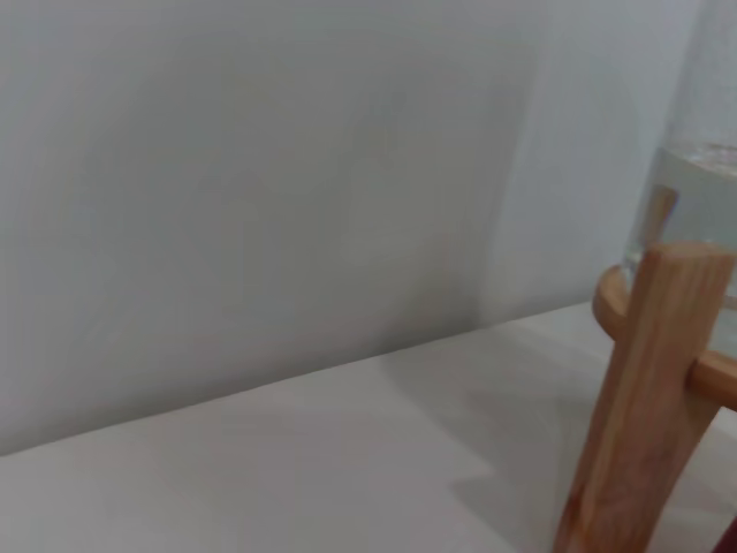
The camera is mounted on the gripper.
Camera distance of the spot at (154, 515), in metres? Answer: 0.281
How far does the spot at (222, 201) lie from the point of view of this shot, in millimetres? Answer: 334
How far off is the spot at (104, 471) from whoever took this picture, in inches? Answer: 11.8
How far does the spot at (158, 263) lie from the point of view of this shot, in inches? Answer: 12.9
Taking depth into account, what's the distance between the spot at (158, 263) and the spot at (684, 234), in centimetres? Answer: 22.4
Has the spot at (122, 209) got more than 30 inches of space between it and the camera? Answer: no
